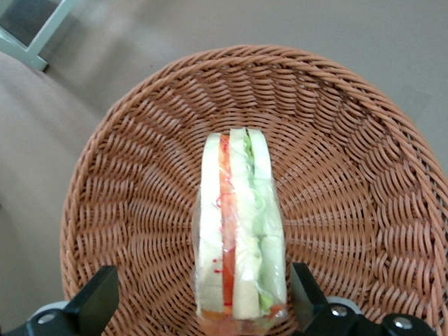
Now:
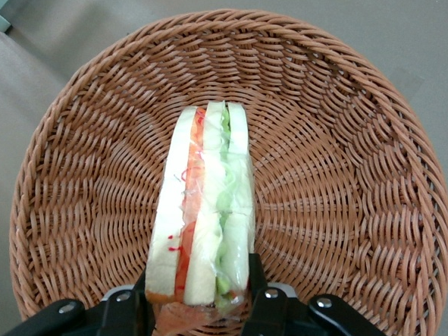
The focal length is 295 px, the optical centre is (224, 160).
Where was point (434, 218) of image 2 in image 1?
[445, 231]
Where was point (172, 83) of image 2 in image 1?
[195, 111]
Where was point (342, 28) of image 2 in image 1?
[350, 50]
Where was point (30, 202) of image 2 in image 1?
[76, 226]
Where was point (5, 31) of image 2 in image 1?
[43, 70]
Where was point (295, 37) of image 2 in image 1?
[306, 69]
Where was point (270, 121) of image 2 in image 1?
[286, 143]
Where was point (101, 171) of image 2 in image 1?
[134, 194]
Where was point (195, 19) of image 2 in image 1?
[215, 55]
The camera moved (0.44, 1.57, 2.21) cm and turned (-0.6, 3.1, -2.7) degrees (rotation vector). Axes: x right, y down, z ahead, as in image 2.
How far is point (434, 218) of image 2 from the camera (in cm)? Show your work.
Same point in image 1: (445, 231)
Lens distortion: small
Corrected for the turn = (445, 231) rotated by (0.6, -3.1, 2.7) degrees = (417, 235)
Parallax in x = 417 - 434 = -17 px
Pixels from centre = 417 - 224 = 193 px
Depth = (focal length · move right - pixels from centre · move ahead) / parallax = (295 · 0.44 - 193 · 2.21) / (-17) = (129.8 - 426.53) / (-17) = -296.73 / (-17) = 17.5 cm
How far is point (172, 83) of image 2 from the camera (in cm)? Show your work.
Same point in image 1: (195, 111)
Lens distortion: small
Corrected for the turn = (195, 111) rotated by (0.6, -3.1, 2.7) degrees = (181, 106)
Parallax in y = 106 - 83 = 23 px
Pixels from centre = 106 - 160 = -54 px
Depth = (focal length · move down - pixels from centre · move ahead) / parallax = (295 · 1.57 - (-54) · 2.21) / 23 = (463.15 - (-119.34)) / 23 = 582.49 / 23 = 25.3 cm
